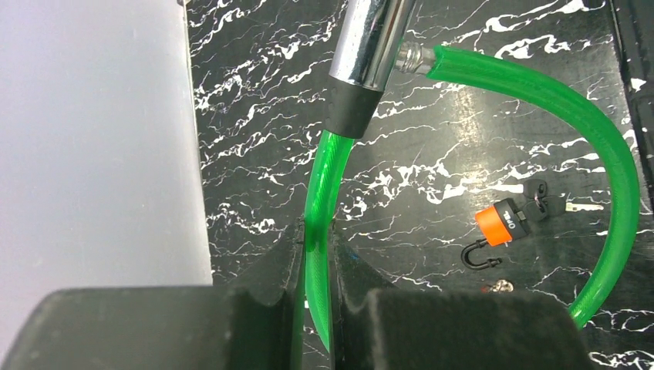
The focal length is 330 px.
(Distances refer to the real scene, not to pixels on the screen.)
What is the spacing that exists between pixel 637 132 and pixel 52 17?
857mm

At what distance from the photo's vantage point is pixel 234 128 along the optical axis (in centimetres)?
67.5

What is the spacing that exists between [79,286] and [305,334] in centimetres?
38.0

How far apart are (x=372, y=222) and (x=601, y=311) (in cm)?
27.6

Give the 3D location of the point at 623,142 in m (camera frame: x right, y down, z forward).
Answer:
(0.140, -0.021, 0.152)

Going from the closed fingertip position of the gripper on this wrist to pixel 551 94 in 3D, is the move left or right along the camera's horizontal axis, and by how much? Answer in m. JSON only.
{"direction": "right", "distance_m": 0.095}

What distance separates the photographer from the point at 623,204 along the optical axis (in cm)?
16.9

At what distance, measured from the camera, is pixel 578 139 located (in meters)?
0.35

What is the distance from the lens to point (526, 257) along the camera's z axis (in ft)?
1.25

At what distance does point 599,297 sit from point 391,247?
288mm

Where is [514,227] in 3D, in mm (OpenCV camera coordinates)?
(215, 43, 367)

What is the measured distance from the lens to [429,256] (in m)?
0.45

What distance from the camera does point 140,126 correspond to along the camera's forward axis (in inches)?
26.45

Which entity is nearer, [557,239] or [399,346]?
[399,346]

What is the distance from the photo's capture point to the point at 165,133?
0.71 meters

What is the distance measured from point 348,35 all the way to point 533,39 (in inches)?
14.81

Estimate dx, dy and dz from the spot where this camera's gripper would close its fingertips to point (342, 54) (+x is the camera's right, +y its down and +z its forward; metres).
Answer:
(0.009, -0.062, -0.038)

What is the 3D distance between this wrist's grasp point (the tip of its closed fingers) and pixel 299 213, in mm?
428

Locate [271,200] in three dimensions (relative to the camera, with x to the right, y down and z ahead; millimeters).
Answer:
(-92, 23, 615)

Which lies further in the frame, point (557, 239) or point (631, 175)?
point (557, 239)

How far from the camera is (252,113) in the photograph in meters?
0.64

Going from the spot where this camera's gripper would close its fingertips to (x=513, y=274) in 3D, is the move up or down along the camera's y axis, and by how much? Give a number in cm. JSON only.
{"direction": "down", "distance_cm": 8.4}

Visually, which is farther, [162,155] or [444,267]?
[162,155]

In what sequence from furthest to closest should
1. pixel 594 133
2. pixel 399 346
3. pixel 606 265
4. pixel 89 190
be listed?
pixel 89 190 > pixel 606 265 > pixel 594 133 > pixel 399 346

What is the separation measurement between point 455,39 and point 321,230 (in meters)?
0.40

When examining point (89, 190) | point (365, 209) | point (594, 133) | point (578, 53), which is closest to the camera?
point (594, 133)

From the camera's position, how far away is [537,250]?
1.227 ft
